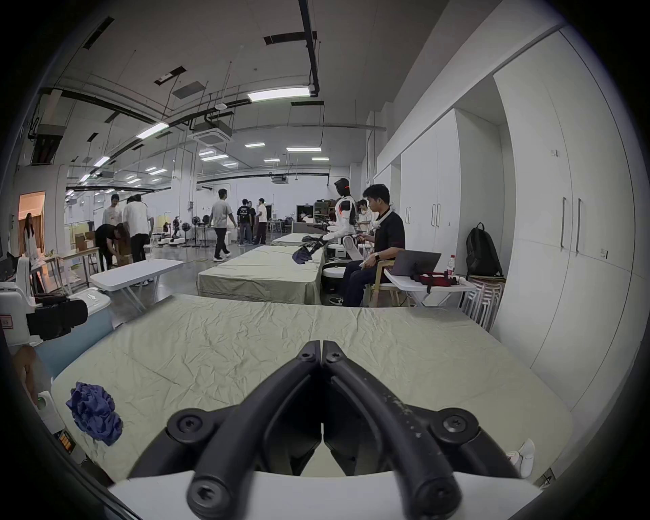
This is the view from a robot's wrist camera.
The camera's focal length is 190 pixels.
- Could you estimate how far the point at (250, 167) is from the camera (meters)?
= 7.20
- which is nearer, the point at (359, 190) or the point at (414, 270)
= point at (414, 270)
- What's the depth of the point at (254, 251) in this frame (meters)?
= 2.77
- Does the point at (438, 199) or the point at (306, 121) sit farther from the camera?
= point at (306, 121)
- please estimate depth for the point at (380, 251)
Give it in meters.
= 1.67
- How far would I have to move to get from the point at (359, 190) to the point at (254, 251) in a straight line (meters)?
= 6.27
